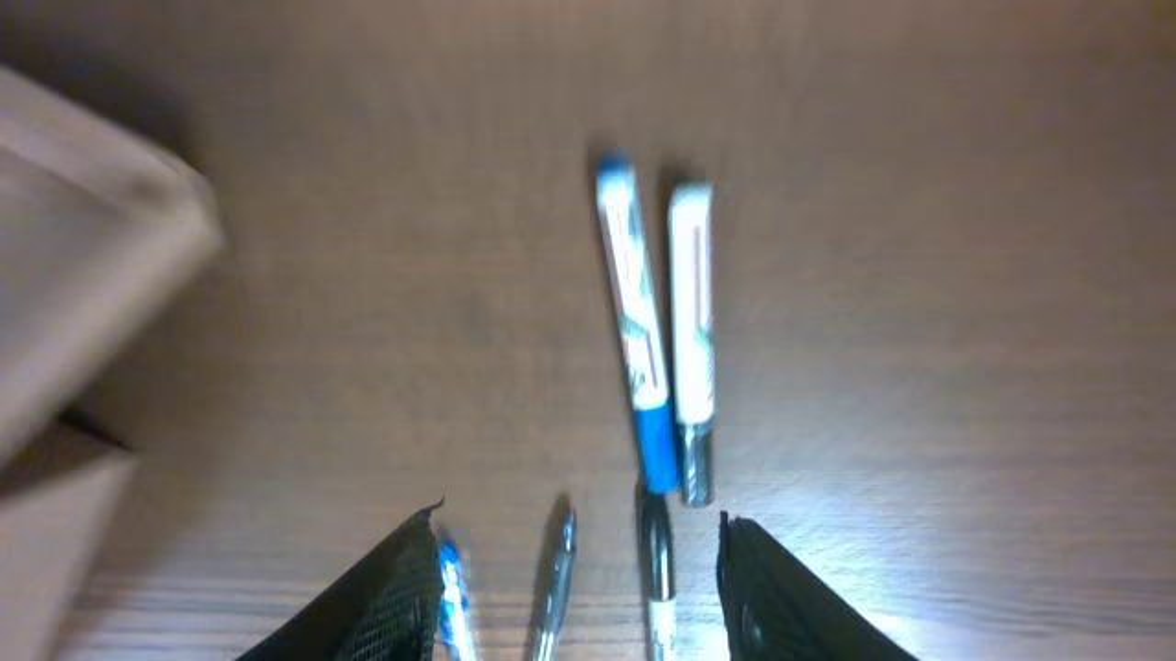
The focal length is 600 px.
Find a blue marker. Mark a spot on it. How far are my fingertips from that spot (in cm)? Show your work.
Where the fingertips would meet: pixel (581, 547), depth ≈ 9.5 cm
Blue marker: pixel (618, 204), depth ≈ 24.2 cm
Forward = object depth - fingertip depth = 24.2 - 9.5 = 14.7 cm
Right of the fingertips ≈ 1.5 cm
Down from the fingertips ≈ -8.5 cm
Total distance = √(forward² + right² + down²) = √(14.7² + 1.5² + (-8.5)²) = 17.0 cm
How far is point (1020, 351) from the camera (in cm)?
26.9
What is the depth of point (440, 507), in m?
0.272
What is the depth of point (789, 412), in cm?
27.0
